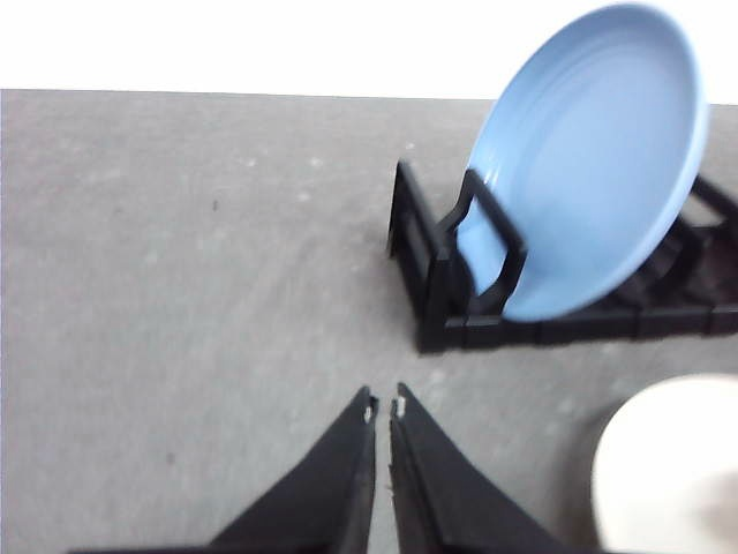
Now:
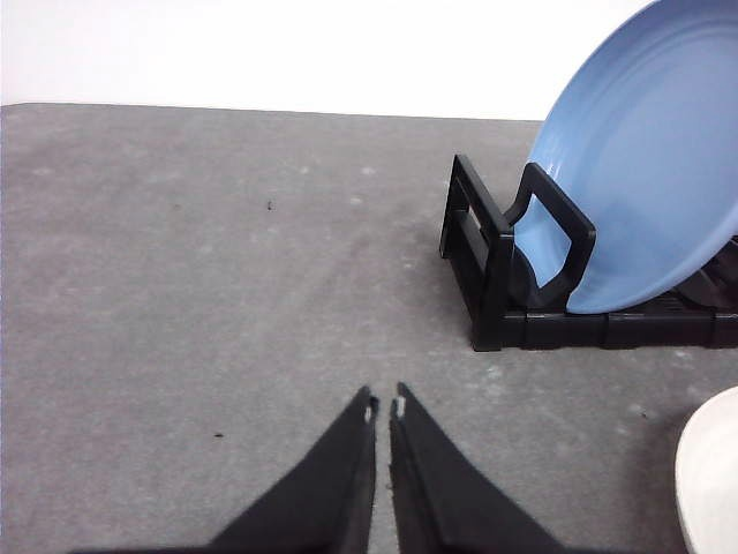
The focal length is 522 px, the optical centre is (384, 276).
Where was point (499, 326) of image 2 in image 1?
[441, 333]
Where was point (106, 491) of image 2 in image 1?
[64, 524]
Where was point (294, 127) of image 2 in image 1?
[239, 113]
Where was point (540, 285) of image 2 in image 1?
[478, 292]
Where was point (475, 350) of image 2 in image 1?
[420, 354]
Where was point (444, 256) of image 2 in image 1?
[391, 257]
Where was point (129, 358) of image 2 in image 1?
[78, 383]
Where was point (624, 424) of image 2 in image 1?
[553, 423]
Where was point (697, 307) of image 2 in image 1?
[623, 305]
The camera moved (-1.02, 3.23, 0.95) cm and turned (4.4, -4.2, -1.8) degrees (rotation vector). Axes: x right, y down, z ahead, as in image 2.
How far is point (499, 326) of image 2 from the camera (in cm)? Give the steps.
Match in image 1: (441, 333)
Lens distortion: small
Corrected for the turn = (441, 333) rotated by (-4.4, 4.2, 1.8) degrees = (479, 377)
Parallax in y = 377 - 326 = 51 px
Pixels from centre = 377 - 276 = 101 px
Depth = (focal length × move down - pixels from centre × move ahead) / parallax = (522 × 3.23 - 101 × 0.95) / 51 = (1686.06 - 95.95) / 51 = 1590.11 / 51 = 31.2 cm
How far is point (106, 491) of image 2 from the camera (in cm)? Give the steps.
Match in image 1: (64, 524)
Lens distortion: small
Corrected for the turn = (64, 524) rotated by (-4.4, 4.2, 1.8) degrees = (95, 553)
Parallax in y = 553 - 491 = 62 px
Pixels from centre = 553 - 276 = 277 px
Depth = (focal length × move down - pixels from centre × move ahead) / parallax = (522 × 3.23 - 277 × 0.95) / 62 = (1686.06 - 263.15) / 62 = 1422.91 / 62 = 23.0 cm
